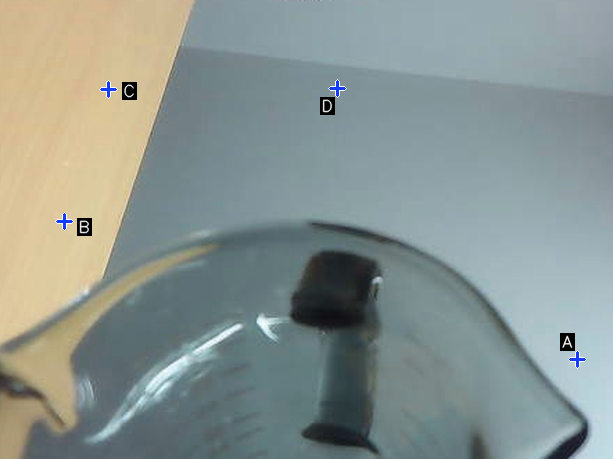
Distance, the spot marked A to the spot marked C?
about 1.42 m

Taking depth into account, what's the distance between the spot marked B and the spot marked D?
about 1.76 m

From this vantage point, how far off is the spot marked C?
about 0.69 m

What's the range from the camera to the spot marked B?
about 0.61 m

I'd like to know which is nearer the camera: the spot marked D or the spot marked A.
the spot marked A

